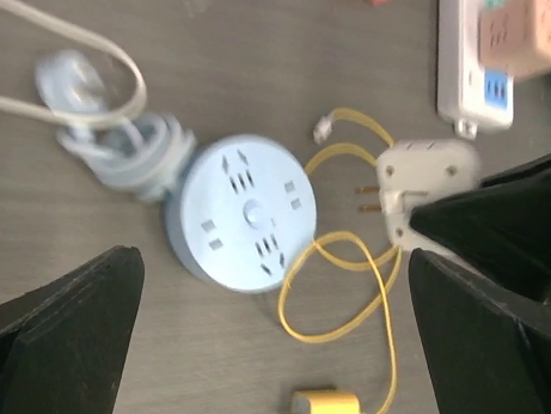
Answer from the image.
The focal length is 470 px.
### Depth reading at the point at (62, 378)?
9.8 centimetres

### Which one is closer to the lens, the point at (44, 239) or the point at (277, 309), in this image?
the point at (44, 239)

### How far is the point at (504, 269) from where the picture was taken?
23.6 centimetres

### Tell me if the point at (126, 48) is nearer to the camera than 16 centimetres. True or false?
false

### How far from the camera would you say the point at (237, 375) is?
32.1 centimetres

